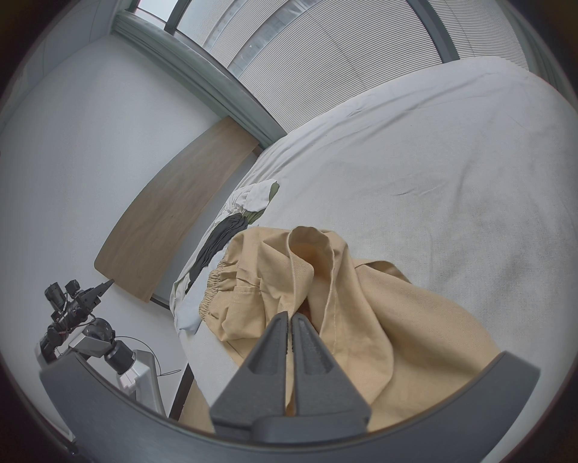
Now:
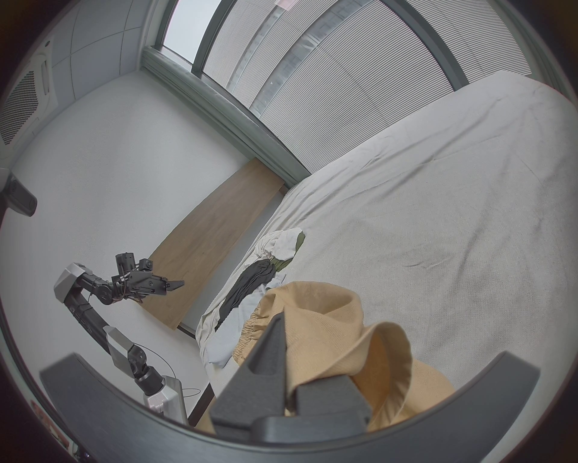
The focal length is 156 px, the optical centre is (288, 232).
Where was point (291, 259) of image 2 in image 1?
[264, 209]
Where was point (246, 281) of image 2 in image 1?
[216, 238]
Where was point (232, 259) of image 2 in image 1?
[204, 222]
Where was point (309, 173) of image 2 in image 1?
[286, 132]
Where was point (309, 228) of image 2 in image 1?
[284, 177]
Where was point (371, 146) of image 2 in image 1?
[352, 103]
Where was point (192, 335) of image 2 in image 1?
[166, 306]
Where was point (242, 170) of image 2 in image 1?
[213, 128]
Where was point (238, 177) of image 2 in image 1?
[209, 135]
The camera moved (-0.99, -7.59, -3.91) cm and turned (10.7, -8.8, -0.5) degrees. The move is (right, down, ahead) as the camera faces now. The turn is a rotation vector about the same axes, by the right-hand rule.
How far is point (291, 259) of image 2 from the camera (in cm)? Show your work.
Same point in image 1: (264, 209)
Lens distortion: small
With the camera's turn undone = (264, 209) rotated by (-10.7, 8.8, 0.5) degrees = (288, 238)
Parallax in y = 238 - 259 = -21 px
Pixels from centre = 238 - 232 = 6 px
Depth = (focal length × move down - pixels from centre × move ahead) / parallax = (156 × (-7.59) - 6 × (-3.91)) / (-21) = (-1184.04 - (-23.46)) / (-21) = -1160.58 / (-21) = 55.3 cm
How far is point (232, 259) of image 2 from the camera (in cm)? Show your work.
Same point in image 1: (204, 222)
Lens distortion: too large to triangulate
Estimated depth ≈ 110.7 cm
